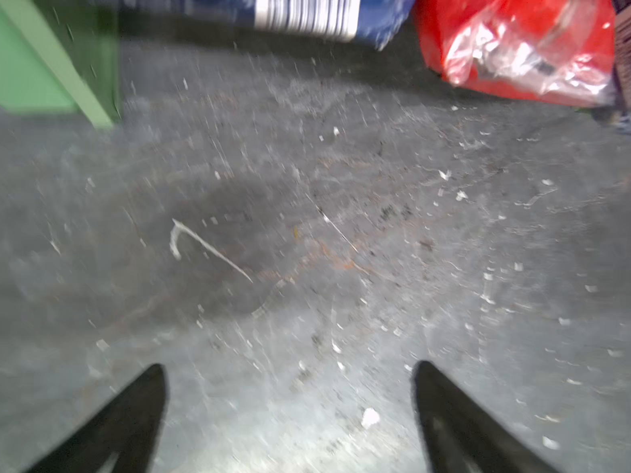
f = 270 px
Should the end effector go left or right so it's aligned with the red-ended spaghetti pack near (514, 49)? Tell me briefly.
Right.
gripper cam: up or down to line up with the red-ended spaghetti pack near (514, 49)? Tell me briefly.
Looks like up.
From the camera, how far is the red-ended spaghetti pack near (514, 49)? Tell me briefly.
Approximately 9.7 cm.
